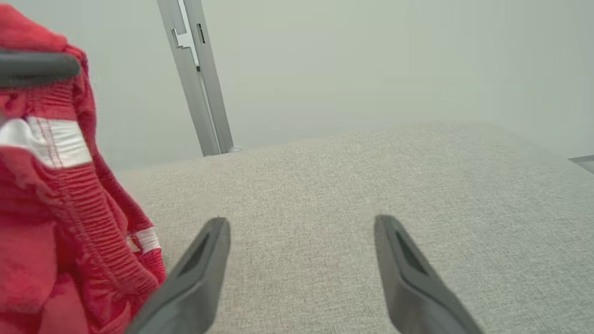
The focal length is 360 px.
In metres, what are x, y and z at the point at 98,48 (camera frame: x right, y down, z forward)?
(-0.383, -0.229, 0.707)

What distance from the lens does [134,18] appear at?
2.281ft

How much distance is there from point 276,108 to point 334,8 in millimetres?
229

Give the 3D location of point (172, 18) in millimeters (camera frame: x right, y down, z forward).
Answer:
(-237, -283, 707)

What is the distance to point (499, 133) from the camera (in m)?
0.478

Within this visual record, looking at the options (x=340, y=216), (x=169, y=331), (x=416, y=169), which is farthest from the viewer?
(x=416, y=169)

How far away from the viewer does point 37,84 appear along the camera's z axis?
0.500 feet

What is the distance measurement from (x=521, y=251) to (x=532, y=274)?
0.025 metres

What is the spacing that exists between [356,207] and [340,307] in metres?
0.117

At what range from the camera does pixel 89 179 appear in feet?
0.541

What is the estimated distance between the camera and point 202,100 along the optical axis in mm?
781

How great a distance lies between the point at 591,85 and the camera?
2.866 feet

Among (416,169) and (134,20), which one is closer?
(416,169)

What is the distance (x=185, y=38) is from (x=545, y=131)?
0.871 meters

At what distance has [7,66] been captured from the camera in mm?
138

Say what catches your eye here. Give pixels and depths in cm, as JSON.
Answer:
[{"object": "hanging garment", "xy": [31, 229], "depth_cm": 16.7}]

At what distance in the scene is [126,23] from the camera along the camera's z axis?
69.7 cm

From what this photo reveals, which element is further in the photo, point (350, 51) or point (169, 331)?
point (350, 51)
